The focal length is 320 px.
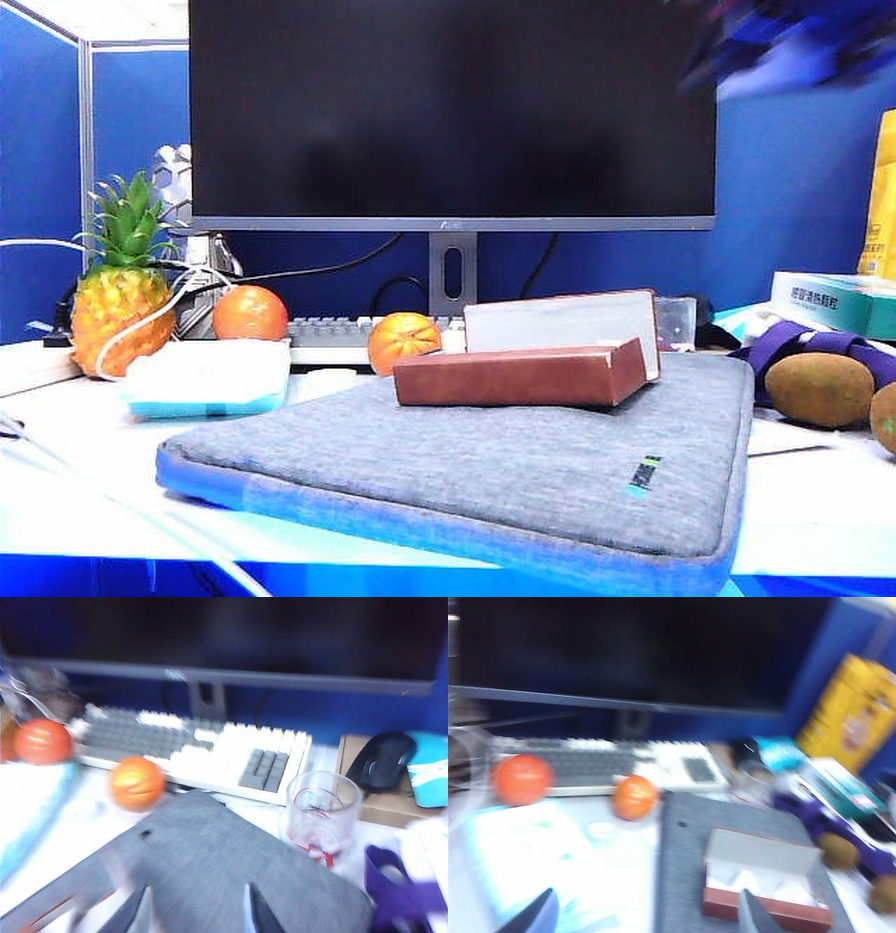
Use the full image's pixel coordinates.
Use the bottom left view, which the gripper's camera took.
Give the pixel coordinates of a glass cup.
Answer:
(322, 815)

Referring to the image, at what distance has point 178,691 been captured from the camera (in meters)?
0.61

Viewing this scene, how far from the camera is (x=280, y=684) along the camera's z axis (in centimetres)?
39.0

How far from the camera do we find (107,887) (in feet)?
1.08

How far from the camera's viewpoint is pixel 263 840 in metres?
0.35

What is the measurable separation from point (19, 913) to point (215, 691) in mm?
394

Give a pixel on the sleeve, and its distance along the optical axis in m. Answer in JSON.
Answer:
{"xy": [210, 863], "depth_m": 0.336}

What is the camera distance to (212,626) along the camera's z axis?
0.38 metres

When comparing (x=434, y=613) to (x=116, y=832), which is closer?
(x=434, y=613)

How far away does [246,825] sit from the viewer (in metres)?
0.38

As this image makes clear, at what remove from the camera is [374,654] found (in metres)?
0.34

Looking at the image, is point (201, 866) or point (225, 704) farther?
point (225, 704)

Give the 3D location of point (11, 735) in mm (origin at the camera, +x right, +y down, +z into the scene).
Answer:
(-377, -50, 557)

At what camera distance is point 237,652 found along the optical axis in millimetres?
385

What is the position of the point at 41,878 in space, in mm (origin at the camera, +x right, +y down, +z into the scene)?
(-219, 135, 375)

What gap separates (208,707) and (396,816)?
33.3cm

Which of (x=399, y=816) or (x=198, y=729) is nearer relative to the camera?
(x=399, y=816)

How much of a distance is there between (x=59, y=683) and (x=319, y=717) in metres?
0.48

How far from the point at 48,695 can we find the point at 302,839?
51.4cm
